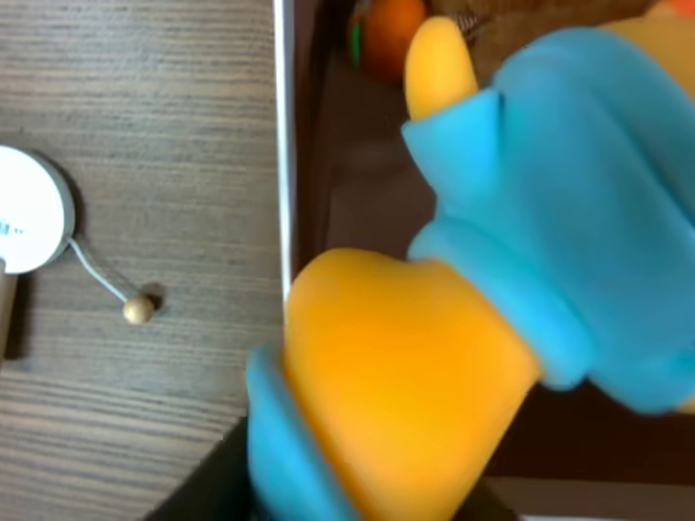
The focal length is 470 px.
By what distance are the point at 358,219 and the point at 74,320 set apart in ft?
0.435

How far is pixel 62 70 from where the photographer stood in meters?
0.173

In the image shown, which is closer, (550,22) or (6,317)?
(550,22)

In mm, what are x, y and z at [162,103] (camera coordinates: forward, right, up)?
(174, -69, 59)

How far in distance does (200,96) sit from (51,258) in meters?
0.090

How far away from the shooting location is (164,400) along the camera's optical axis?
8.25 inches

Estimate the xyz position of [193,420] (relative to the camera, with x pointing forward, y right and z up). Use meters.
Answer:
(0.211, -0.070, -0.073)

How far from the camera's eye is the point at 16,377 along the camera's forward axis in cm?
21.1

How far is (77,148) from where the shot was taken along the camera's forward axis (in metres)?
0.180

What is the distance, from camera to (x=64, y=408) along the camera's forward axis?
0.214 metres

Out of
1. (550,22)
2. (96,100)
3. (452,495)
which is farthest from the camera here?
(96,100)

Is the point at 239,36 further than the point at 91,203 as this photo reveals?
No

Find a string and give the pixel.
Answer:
(94,271)

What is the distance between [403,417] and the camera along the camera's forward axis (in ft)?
0.209

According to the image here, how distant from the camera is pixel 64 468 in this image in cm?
22.4

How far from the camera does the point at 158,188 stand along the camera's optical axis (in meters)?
0.183

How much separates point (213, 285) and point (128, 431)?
0.286 feet

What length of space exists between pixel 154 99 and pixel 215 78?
0.025 m
